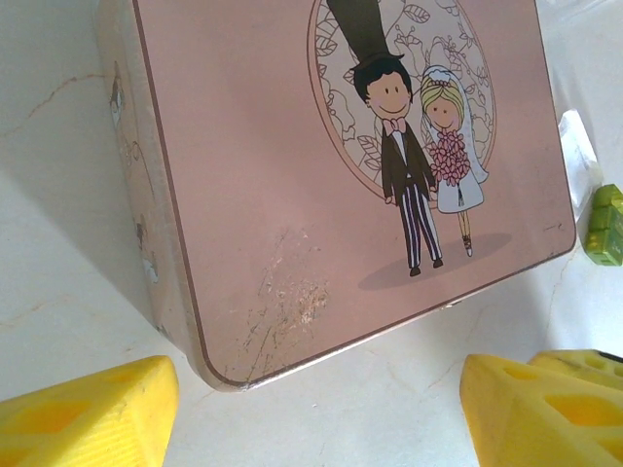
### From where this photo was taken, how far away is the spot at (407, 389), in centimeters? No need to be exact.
Estimated at 27 cm.

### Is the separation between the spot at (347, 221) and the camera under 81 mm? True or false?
false

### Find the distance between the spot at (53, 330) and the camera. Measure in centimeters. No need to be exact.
Looks like 16 cm.

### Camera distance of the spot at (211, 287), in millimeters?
117 mm or so.

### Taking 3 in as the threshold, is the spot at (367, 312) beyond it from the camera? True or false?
true

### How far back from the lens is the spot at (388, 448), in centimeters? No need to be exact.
Close to 26 cm.

